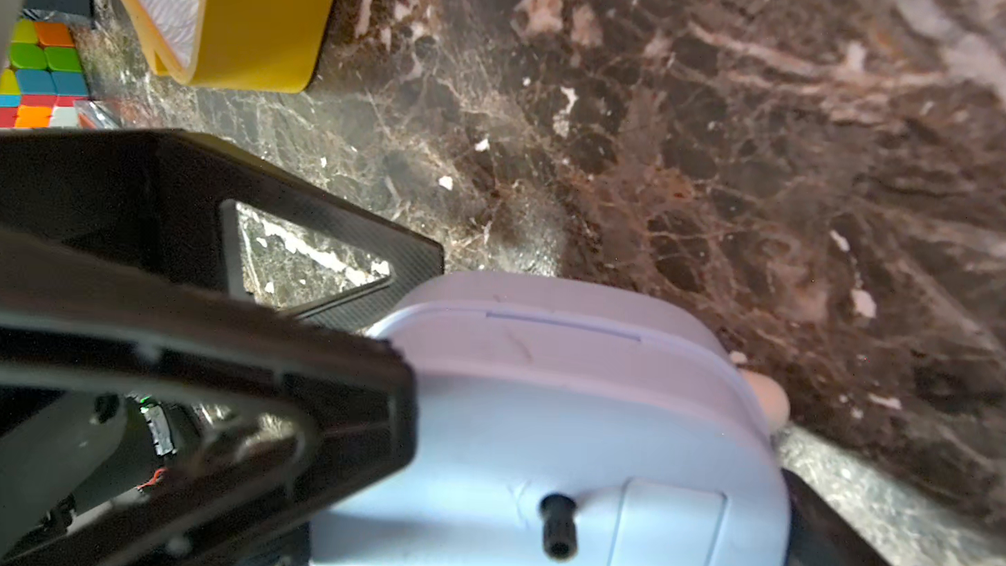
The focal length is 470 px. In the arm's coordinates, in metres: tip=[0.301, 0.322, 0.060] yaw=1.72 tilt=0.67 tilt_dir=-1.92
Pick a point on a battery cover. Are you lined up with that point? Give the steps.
Battery cover: pixel (666, 549)
Going straight down, the gripper lands at: (533, 493)
Error right in the image ~ 0.028 m
Error up in the image ~ 0.002 m
Image right, in the arm's axes = (cos(yaw), sin(yaw)) = (cos(1.72), sin(1.72)) = (-0.149, 0.989)
Image up, in the arm's axes = (-sin(yaw), cos(yaw)) = (-0.989, -0.149)
Move = error right * image right + error up * image up = 0.028 * (-0.149, 0.989) + 0.002 * (-0.989, -0.149) = (-0.006, 0.027) m
New position = tip + move = (0.301, 0.322) + (-0.006, 0.027) = (0.295, 0.349) m
Distance to move = sqrt((-0.006)**2 + 0.027**2) = 0.028 m
Lined up (within 0.02 m)? 0.028 >= 0.02, so no
